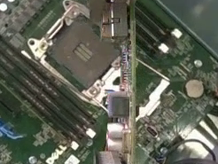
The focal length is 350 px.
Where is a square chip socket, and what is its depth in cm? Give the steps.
Pixel: (73, 46)
Endpoints: (61, 33), (103, 73)
Apparent size = sqrt((103 - 61)^2 + (73 - 33)^2) = 58 px
True size ≈ 6.2 cm
Distance from the camera = focal length * true size / apparent size = 350 * 6.2 / 58 = 37.4 cm
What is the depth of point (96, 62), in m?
0.369
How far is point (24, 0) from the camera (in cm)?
36.6
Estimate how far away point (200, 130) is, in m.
0.390
